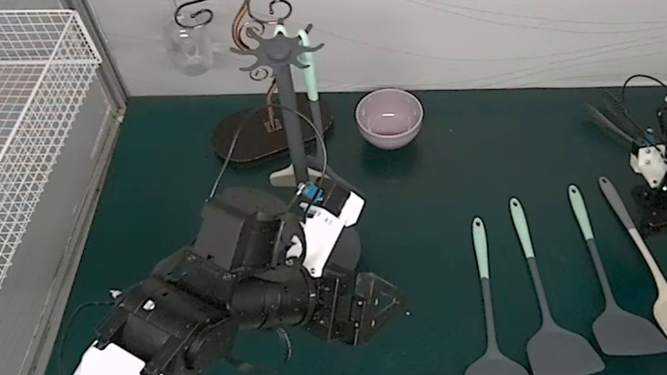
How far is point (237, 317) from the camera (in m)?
0.54
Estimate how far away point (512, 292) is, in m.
0.97
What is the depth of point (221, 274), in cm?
53.7
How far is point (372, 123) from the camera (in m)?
1.14
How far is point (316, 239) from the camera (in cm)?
63.6
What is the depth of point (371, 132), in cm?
113.2
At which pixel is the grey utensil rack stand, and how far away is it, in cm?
(284, 54), 71.9 cm
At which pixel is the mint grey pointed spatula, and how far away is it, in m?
(306, 59), 0.757 m
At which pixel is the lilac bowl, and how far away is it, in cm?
(388, 117), 114.9 cm
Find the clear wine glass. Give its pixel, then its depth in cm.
(187, 43), 101.3 cm
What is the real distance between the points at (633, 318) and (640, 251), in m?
0.11
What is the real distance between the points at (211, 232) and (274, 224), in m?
0.05
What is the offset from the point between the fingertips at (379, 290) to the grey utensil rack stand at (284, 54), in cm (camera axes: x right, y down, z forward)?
-10.4, -25.6, 0.8
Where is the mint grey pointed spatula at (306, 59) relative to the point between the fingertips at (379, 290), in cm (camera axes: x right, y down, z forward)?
-8.7, -25.5, 4.6
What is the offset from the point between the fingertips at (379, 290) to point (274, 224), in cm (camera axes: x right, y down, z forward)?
-8.2, -8.8, -15.3
